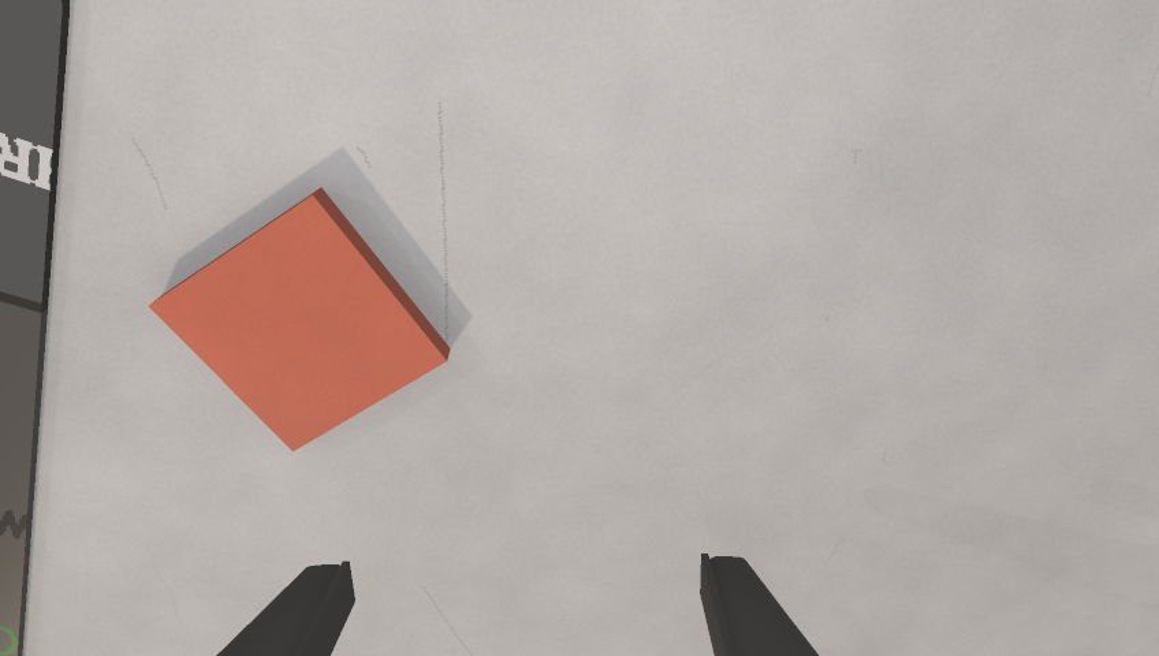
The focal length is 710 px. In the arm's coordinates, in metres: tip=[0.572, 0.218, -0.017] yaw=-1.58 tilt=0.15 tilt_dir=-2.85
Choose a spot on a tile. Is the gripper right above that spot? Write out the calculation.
Tile: pixel (304, 323)
Going straight down, the gripper lands at: (534, 339)
Gap right in the picture ≈ -0.051 m
Gap up in the picture ≈ 0.010 m
Picture right, in the arm's axes = (cos(yaw), sin(yaw)) = (cos(-1.58), sin(-1.58)) = (-0.009, -1.000)
Picture up, in the arm's axes = (-sin(yaw), cos(yaw)) = (1.000, -0.009)
Move = gap right * picture right + gap up * picture up = -0.051 * (-0.009, -1.000) + 0.010 * (1.000, -0.009) = (0.010, 0.051) m
New position = tip + move = (0.572, 0.218) + (0.010, 0.051) = (0.582, 0.269) m
Length of the move = sqrt(0.010^2 + 0.051^2) = 0.052 m
Lined up (within 0.02 m)? 0.052 >= 0.02, so no
